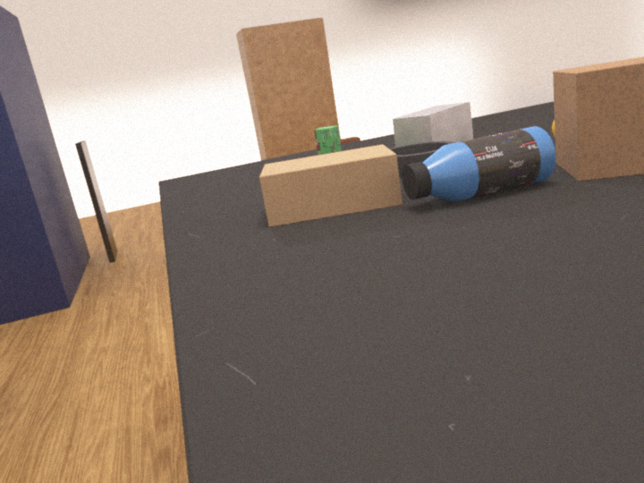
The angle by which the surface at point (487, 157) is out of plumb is 27°.
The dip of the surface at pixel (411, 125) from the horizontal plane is 90°.
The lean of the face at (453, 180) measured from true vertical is 4°.
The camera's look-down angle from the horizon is 17°.
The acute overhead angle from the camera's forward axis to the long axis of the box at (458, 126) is 41°.
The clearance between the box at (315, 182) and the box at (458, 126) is 16.7 centimeters.
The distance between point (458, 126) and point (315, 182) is 35.0 centimeters.
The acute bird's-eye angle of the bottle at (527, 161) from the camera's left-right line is 16°.
